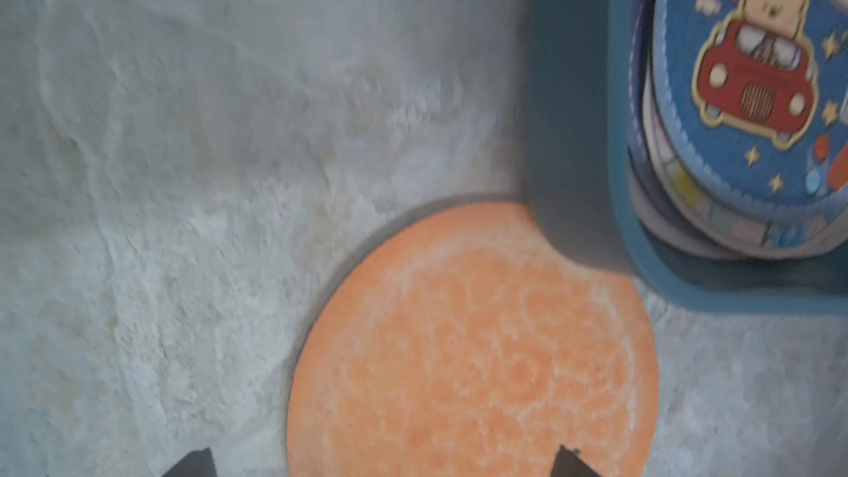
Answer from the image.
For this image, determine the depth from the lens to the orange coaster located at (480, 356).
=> 19.7 centimetres.
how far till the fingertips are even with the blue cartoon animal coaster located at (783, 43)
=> 14.4 centimetres.
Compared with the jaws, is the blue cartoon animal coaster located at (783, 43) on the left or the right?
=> Right.
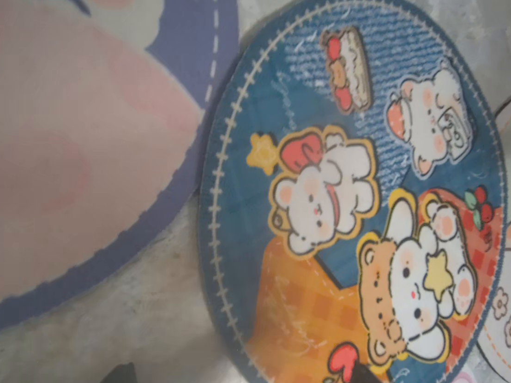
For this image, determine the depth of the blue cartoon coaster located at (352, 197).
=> 13.1 centimetres.
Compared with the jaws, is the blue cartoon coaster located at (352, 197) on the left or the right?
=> Right.
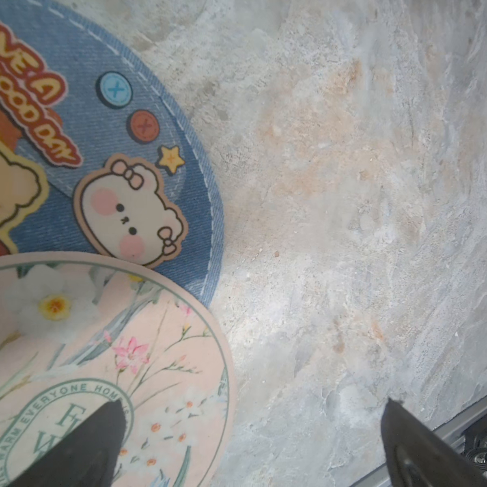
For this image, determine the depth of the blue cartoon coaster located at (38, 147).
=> 11.3 centimetres.
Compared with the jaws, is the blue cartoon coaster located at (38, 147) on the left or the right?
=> Left.
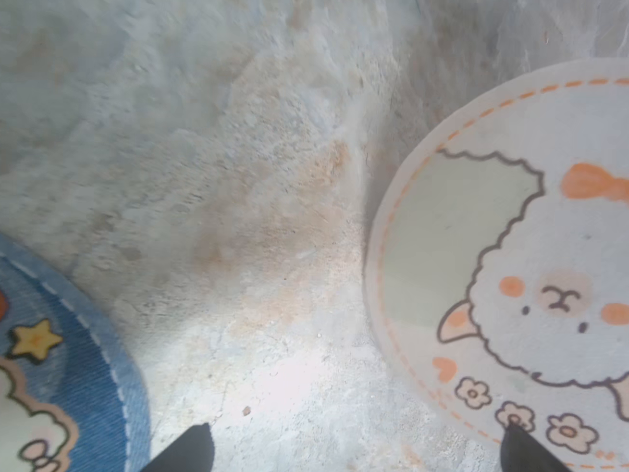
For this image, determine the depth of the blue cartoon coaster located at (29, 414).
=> 10.6 centimetres.
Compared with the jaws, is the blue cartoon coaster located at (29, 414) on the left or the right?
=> Left.
